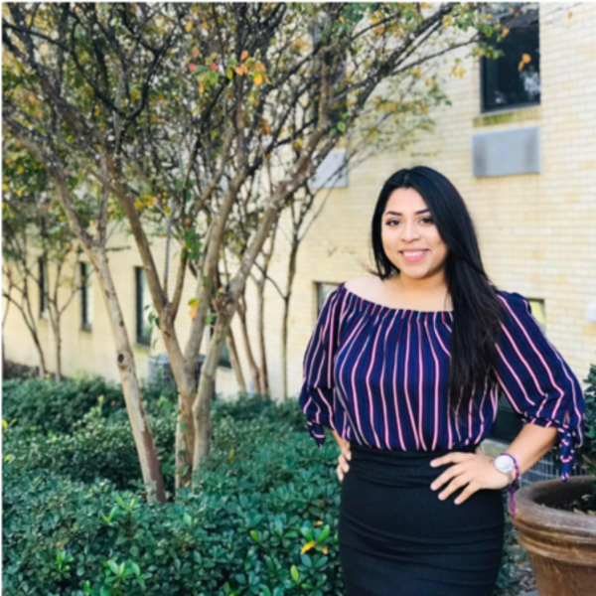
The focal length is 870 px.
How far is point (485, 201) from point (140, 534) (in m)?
6.00

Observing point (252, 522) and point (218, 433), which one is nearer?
point (252, 522)

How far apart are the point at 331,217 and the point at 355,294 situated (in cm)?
844

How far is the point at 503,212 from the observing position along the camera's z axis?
8922mm

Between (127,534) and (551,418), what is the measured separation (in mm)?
2482

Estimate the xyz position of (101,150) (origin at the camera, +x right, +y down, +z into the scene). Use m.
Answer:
(-1.31, -0.99, 5.80)

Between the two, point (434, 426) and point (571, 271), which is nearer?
point (434, 426)

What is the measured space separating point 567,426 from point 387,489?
0.59m

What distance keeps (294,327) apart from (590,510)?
8295mm

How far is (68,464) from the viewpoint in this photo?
21.8 feet

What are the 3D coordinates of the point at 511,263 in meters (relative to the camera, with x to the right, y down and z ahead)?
(2.17, -0.35, 8.83)

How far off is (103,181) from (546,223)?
4.58 m

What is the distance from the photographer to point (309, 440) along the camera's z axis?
242 inches

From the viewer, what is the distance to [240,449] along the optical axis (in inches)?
249

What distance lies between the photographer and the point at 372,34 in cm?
823

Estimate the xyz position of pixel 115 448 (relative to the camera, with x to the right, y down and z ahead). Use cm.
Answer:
(-149, 123, 709)

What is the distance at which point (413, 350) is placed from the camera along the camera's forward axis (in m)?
2.76

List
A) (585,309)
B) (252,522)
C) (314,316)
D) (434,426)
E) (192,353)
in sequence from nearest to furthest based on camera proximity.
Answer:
1. (434,426)
2. (252,522)
3. (192,353)
4. (585,309)
5. (314,316)

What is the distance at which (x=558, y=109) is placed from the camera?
8195 mm

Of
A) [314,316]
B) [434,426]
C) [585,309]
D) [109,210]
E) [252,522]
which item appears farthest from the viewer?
[314,316]

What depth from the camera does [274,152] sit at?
821 centimetres

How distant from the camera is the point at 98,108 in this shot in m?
6.67

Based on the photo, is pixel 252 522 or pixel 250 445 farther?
pixel 250 445
